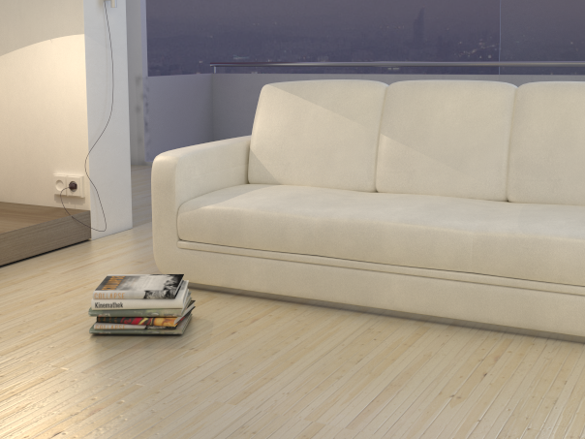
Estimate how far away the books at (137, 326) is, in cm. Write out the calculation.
Edges: (94, 326), (170, 326)
Physical size ≈ 27.9 cm
Size in pixels = 170 - 94 = 76 px
Focal length ≈ 860 px
Depth = focal length * physical size / size in pixels = 860 * 27.9 / 76 = 315.7 cm
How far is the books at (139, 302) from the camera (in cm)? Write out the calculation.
Edges: (91, 307), (188, 288)
Physical size ≈ 35.9 cm
Size in pixels = sqrt((188 - 91)^2 + (307 - 288)^2) = 99 px
Depth = focal length * physical size / size in pixels = 860 * 35.9 / 99 = 311.9 cm
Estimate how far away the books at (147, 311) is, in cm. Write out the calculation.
Edges: (89, 315), (194, 300)
Physical size ≈ 38.5 cm
Size in pixels = sqrt((194 - 89)^2 + (315 - 300)^2) = 106 px
Depth = focal length * physical size / size in pixels = 860 * 38.5 / 106 = 312.4 cm
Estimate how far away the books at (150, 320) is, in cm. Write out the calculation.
Edges: (94, 323), (193, 309)
Physical size ≈ 36.3 cm
Size in pixels = sqrt((193 - 94)^2 + (323 - 309)^2) = 100 px
Depth = focal length * physical size / size in pixels = 860 * 36.3 / 100 = 312.2 cm
